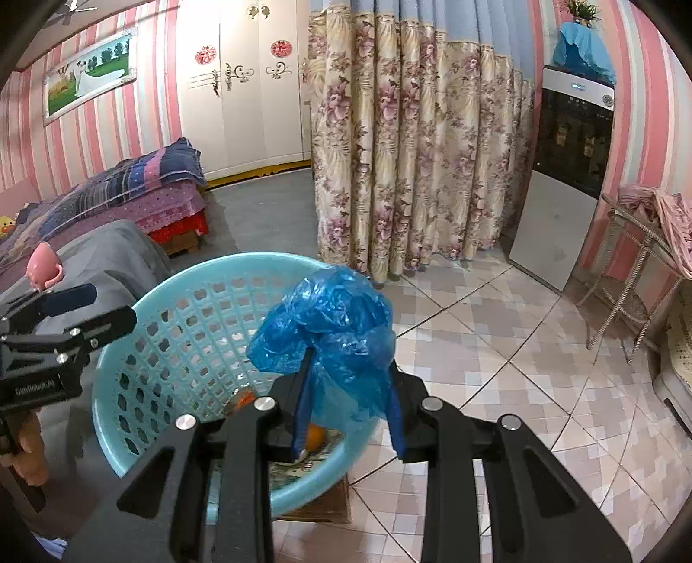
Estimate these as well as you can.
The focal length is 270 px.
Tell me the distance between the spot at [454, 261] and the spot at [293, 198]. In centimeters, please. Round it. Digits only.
128
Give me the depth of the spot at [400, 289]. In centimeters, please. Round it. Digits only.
102
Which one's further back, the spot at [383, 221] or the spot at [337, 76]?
spot at [383, 221]
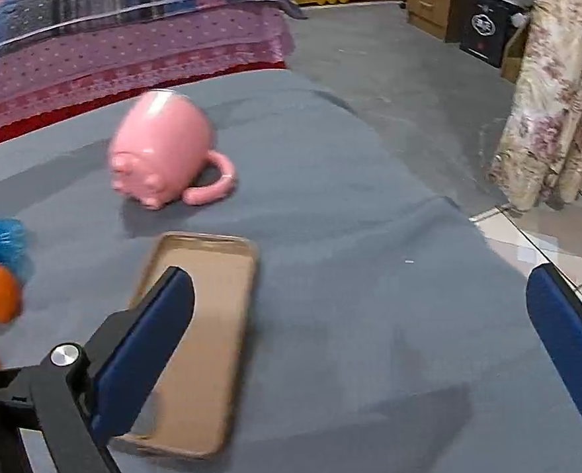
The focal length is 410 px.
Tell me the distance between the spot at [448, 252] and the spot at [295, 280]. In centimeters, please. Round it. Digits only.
11
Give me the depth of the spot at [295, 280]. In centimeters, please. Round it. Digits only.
27
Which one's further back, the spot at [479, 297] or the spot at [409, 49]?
spot at [409, 49]
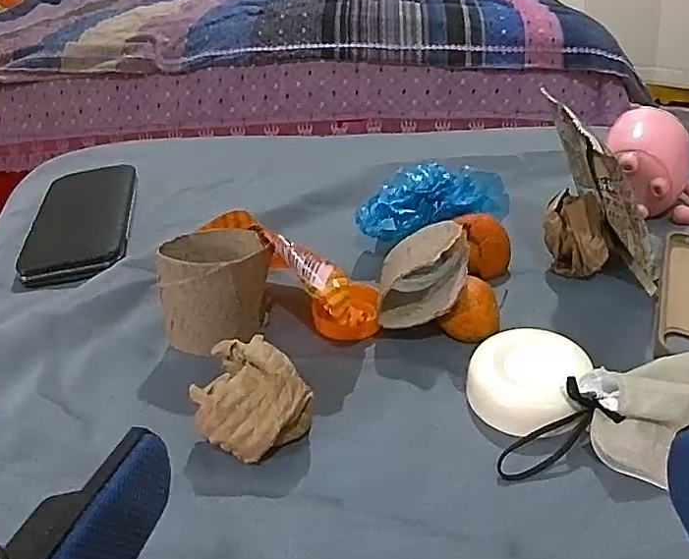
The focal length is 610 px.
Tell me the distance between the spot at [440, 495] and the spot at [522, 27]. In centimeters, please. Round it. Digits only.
122
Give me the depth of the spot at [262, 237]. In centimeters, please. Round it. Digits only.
31
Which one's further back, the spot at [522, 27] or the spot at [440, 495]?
spot at [522, 27]
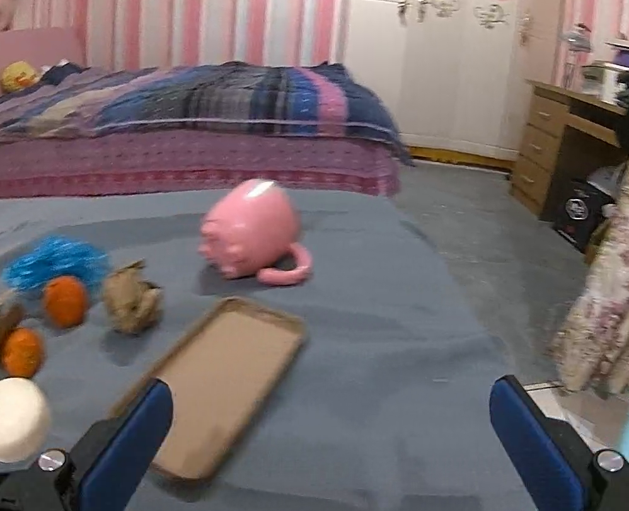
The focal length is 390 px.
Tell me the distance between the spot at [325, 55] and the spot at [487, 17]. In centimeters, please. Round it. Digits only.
129
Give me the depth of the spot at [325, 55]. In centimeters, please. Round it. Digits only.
280
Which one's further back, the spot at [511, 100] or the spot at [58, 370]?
spot at [511, 100]
